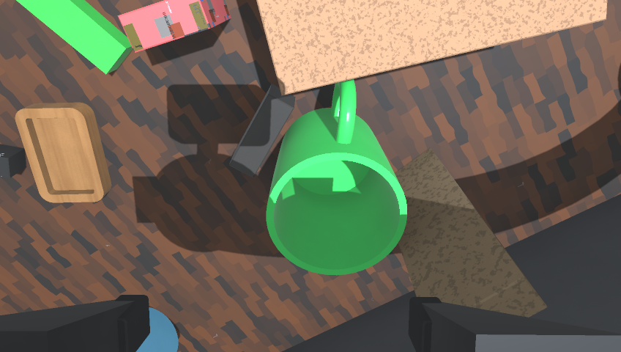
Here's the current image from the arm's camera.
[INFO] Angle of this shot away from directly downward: 25 deg
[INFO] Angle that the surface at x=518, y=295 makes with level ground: 0 deg
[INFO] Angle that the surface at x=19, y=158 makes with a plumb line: 0 deg
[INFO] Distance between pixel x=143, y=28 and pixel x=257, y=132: 104 mm
